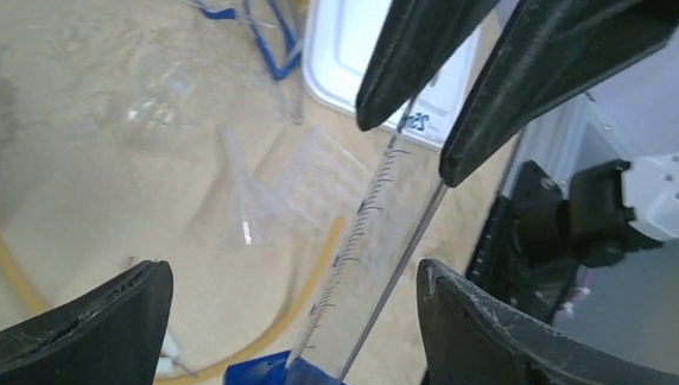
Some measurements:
By my estimate, the spot at pixel (348, 127) is 499mm from the camera.
Of the two, the spot at pixel (195, 50) and the spot at pixel (458, 321), the farther is the spot at pixel (195, 50).
The distance from the camera to the spot at pixel (328, 131) comes out to 484mm.
The camera sees the spot at pixel (270, 278) at a depth of 413mm.
The depth of the spot at pixel (128, 79) is 388mm.
The segment joining the spot at pixel (270, 278) and the spot at pixel (348, 127) has a length of 171mm.
The spot at pixel (332, 374) lies at roughly 171mm from the camera.
